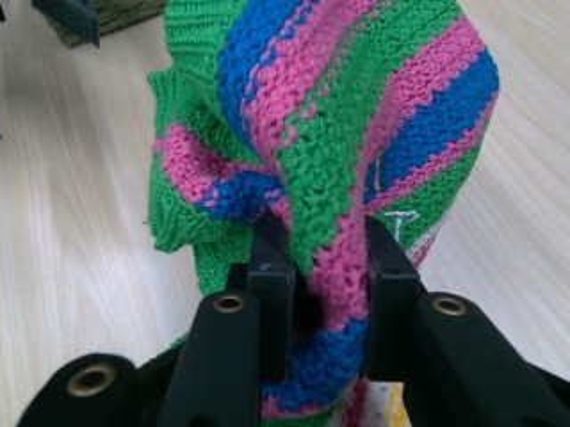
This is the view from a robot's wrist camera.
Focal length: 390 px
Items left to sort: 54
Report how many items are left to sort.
54 items

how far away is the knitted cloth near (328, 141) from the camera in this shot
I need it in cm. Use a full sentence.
The distance between the lens and the knitted cloth near (328, 141) is 7.6 centimetres.

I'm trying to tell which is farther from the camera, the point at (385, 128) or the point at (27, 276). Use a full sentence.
Of the point at (385, 128) and the point at (27, 276), the camera is farther from the point at (27, 276).

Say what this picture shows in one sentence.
A black gripper holds a bunched-up knitted item with green, pink and blue stripes above a pale wood-look surface.

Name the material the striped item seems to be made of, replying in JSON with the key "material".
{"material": "knitted yarn"}

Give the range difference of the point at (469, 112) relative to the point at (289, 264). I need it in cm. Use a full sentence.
Measured from the camera, the point at (469, 112) sits behind the point at (289, 264) by 2.5 centimetres.

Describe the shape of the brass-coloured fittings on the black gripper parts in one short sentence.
They are round, like small rings.

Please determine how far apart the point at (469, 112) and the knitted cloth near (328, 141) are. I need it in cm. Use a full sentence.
A string stretched from the point at (469, 112) to the knitted cloth near (328, 141) would measure 4.8 centimetres.

